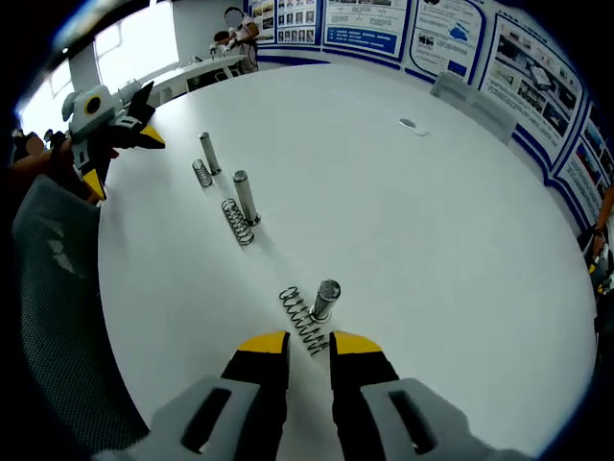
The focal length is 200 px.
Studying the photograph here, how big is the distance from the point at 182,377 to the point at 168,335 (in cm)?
3.8

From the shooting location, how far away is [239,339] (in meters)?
0.13

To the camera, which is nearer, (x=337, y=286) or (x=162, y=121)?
(x=337, y=286)

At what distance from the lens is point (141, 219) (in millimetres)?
188

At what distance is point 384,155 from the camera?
26.8 centimetres

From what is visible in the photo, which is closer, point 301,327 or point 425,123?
point 301,327

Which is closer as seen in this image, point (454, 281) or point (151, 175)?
point (454, 281)

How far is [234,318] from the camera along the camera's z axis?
14.1 centimetres

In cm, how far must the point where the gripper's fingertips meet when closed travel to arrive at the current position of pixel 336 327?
2.2

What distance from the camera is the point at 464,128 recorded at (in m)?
0.43

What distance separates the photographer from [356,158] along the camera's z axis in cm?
25.6

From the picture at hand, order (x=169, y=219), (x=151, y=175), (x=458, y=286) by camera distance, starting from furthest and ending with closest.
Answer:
(x=151, y=175) → (x=169, y=219) → (x=458, y=286)

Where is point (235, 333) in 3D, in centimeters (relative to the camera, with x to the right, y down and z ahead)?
(-5.7, 7.3, 13.4)

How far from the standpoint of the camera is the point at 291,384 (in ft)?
0.38

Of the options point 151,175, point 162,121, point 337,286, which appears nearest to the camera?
point 337,286

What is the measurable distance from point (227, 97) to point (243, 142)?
295mm

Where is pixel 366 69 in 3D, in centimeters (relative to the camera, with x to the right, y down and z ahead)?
(28.9, -87.7, 76.4)

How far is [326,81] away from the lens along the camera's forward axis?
0.51 metres

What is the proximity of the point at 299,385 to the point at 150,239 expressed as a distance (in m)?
0.21

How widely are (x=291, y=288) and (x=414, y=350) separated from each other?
4.53 inches

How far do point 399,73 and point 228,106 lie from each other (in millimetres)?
1802

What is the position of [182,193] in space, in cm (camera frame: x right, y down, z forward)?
(-15.8, -5.4, 21.1)

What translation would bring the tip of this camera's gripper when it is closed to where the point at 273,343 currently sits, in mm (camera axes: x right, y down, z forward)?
(-22, -9, -35)

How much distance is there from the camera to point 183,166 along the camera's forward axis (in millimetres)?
241

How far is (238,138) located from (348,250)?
244 millimetres

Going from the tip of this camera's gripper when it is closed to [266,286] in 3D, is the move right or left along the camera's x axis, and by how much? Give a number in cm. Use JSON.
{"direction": "left", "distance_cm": 4.0}

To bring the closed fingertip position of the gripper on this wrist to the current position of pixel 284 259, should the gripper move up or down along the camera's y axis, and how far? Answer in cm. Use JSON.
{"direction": "up", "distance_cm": 4.2}
